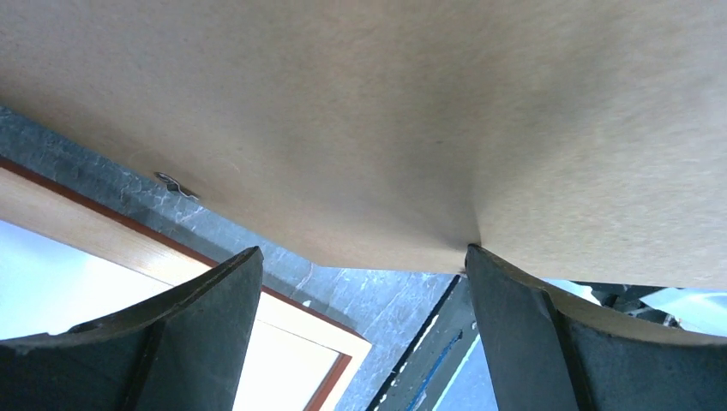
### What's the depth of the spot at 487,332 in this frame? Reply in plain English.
12.5 centimetres from the camera.

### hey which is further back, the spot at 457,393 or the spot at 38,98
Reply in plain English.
It would be the spot at 457,393.

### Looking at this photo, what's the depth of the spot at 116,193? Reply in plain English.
Around 15.0 centimetres.

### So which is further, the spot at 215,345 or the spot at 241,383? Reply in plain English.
The spot at 241,383 lies farther out.

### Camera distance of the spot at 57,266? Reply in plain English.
The camera is 14.3 centimetres from the spot at 57,266.

